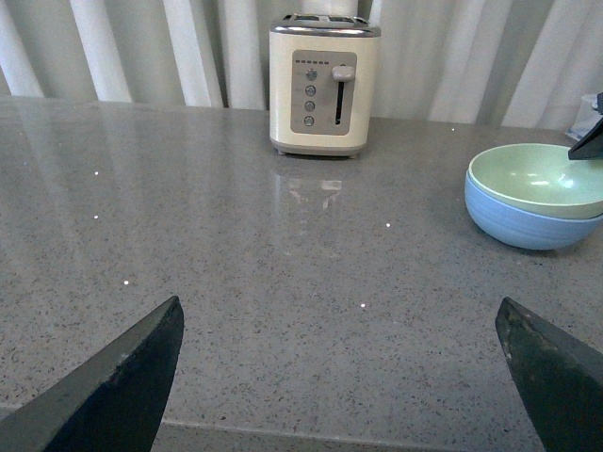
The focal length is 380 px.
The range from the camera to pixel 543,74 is 714 millimetres.
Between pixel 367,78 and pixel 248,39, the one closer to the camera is pixel 367,78.
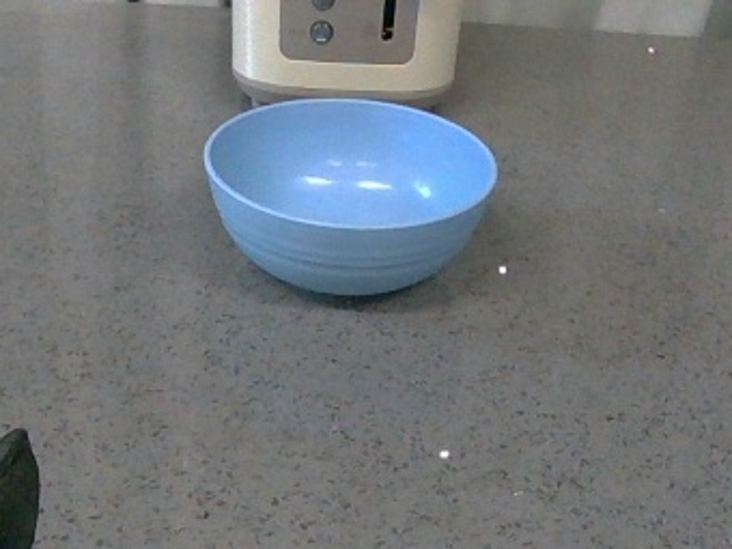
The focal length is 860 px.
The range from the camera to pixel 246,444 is 309 millimetres.
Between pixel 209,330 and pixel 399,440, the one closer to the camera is pixel 399,440.
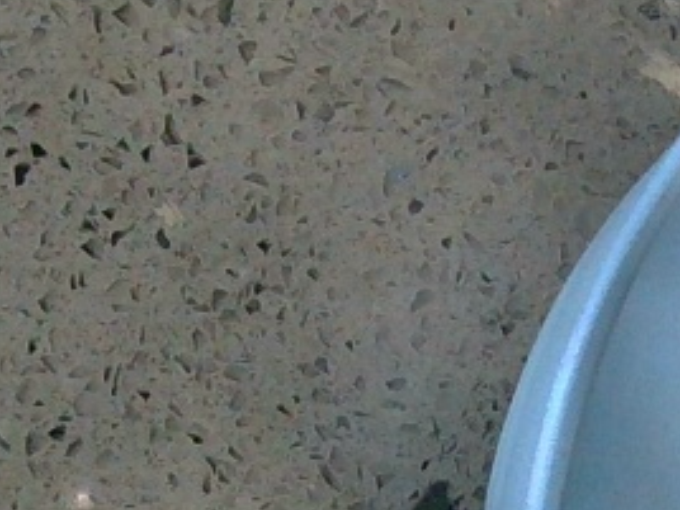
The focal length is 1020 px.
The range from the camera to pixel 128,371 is 127 millimetres.
